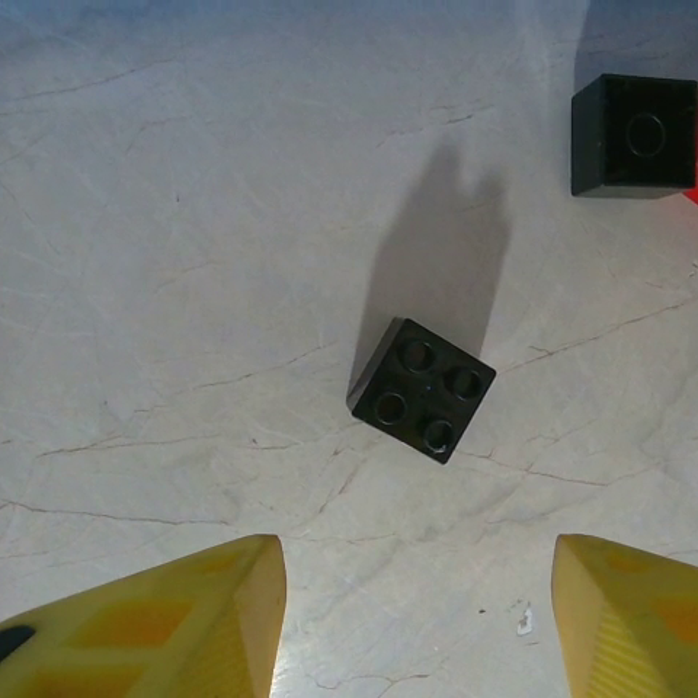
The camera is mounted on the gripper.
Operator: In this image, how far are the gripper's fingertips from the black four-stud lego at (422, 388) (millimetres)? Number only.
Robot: 72
